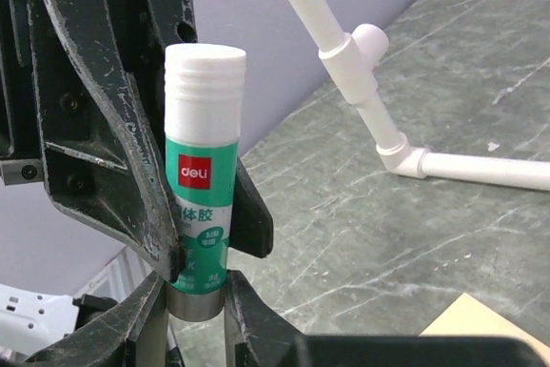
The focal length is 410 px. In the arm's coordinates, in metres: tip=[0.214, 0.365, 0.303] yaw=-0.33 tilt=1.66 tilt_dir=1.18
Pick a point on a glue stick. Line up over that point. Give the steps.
Glue stick: at (206, 67)
Spot straight below the gripper: (198, 278)
Gap right in the picture ≈ 0.049 m
Gap up in the picture ≈ -0.003 m
Picture right, in the arm's axes = (cos(yaw), sin(yaw)) = (cos(-0.33), sin(-0.33)) = (0.946, -0.324)
Picture up, in the arm's axes = (-sin(yaw), cos(yaw)) = (0.324, 0.946)
Move = gap right * picture right + gap up * picture up = 0.049 * (0.946, -0.324) + (-0.003) * (0.324, 0.946) = (0.045, -0.019) m
New position = tip + move = (0.214, 0.365) + (0.045, -0.019) = (0.259, 0.346) m
Length of the move = sqrt(0.045^2 + (-0.019)^2) = 0.049 m
Lined up already (within 0.02 m)? 0.049 >= 0.02, so no
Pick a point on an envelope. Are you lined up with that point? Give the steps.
Envelope: at (466, 318)
Spot straight below the gripper: (198, 278)
Gap right in the picture ≈ 0.071 m
Gap up in the picture ≈ 0.108 m (measured parallel to the ground, though from here the point appears below the landing spot)
Picture right, in the arm's axes = (cos(yaw), sin(yaw)) = (cos(-0.33), sin(-0.33)) = (0.946, -0.324)
Picture up, in the arm's axes = (-sin(yaw), cos(yaw)) = (0.324, 0.946)
Move = gap right * picture right + gap up * picture up = 0.071 * (0.946, -0.324) + 0.108 * (0.324, 0.946) = (0.102, 0.079) m
New position = tip + move = (0.214, 0.365) + (0.102, 0.079) = (0.316, 0.444) m
Length of the move = sqrt(0.102^2 + 0.079^2) = 0.129 m
Lined up (within 0.02 m)? 0.129 >= 0.02, so no
